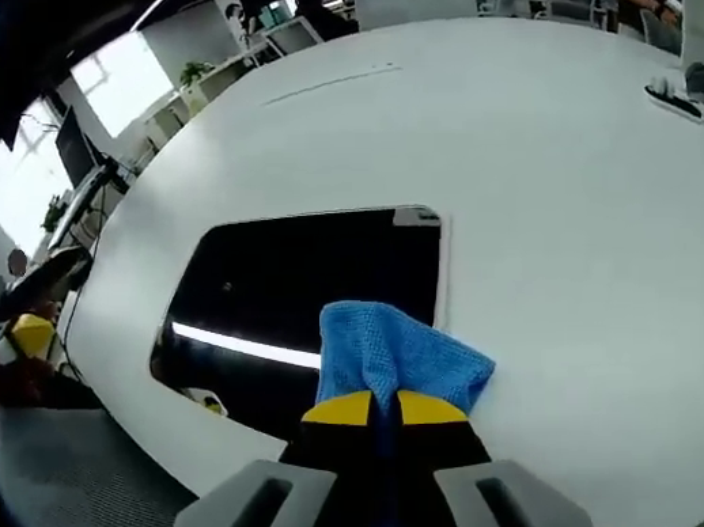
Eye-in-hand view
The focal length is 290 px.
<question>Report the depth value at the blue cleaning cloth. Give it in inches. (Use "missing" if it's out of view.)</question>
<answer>4.6in</answer>
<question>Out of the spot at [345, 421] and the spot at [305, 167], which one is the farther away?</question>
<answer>the spot at [305, 167]</answer>
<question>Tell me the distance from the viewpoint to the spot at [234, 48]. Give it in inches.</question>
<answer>148.9in</answer>
